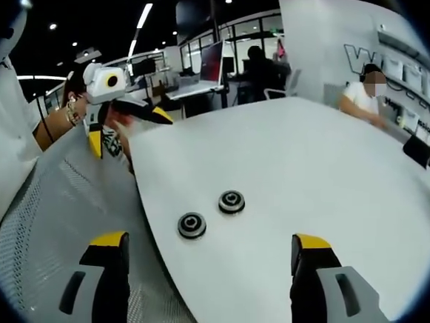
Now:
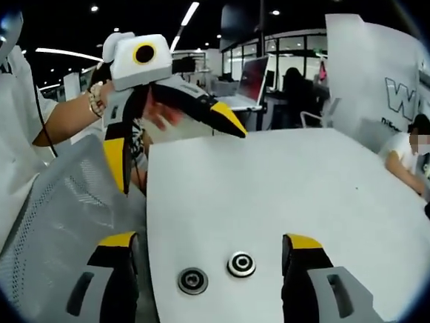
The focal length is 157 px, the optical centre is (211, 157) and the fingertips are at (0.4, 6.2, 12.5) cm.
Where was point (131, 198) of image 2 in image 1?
[119, 182]
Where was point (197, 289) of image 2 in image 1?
[197, 230]
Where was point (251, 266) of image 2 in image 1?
[240, 200]
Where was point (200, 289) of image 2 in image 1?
[199, 230]
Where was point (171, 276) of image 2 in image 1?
[171, 227]
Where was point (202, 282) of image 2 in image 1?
[200, 223]
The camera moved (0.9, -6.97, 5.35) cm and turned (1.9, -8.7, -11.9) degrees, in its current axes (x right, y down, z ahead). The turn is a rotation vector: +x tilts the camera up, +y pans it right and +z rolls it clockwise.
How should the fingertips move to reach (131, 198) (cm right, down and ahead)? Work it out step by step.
Same point in image 1: (119, 182)
Lens distortion: too large to triangulate
Depth by eye ≈ 29.5 cm
Right of the camera ≈ -17.0 cm
Down from the camera ≈ 8.8 cm
From the fingertips = (right, down, depth) − fingertips = (-17.0, 8.8, 29.5) − (0.4, 6.2, 12.5) = (-17.4, 2.6, 17.0) cm
Between the fingers? no
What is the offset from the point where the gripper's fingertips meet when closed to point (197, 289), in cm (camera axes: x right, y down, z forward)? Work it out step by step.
Same point in image 1: (197, 230)
Lens distortion: too large to triangulate
Depth by eye ≈ 15.5 cm
Right of the camera ≈ -1.8 cm
Down from the camera ≈ 17.7 cm
From the fingertips = (right, down, depth) − fingertips = (-1.8, 17.7, 15.5) − (0.4, 6.2, 12.5) = (-2.2, 11.5, 3.0) cm
Between the fingers? no
